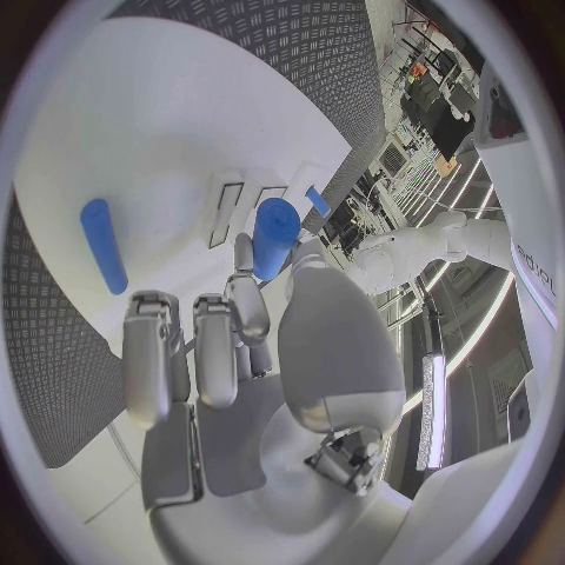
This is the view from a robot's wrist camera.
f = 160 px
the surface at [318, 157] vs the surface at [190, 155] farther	the surface at [318, 157]
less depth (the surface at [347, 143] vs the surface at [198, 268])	the surface at [198, 268]
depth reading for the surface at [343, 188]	44.1 centimeters
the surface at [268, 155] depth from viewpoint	12.6 centimeters
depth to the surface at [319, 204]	22.3 centimeters
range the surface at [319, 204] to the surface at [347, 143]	11.7 centimeters
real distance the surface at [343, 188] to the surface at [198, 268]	46.0 centimeters
